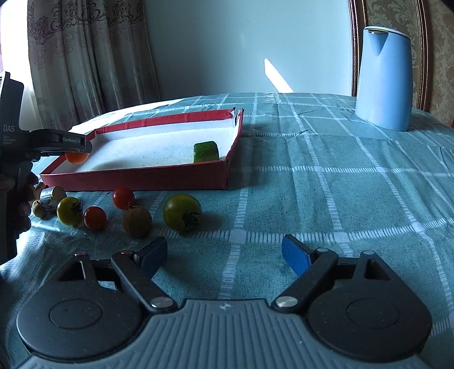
> With the gripper opened to 0.58 in, will the green tomato @ (182, 212) fit between the fingers?
1. No
2. Yes
1
> For the green tomato @ (182, 212) and the blue kettle, which is farther from the camera?
1. the blue kettle
2. the green tomato
1
> From the camera, how far is the shallow red cardboard tray?
1. 14.0 in
2. 8.5 in
2
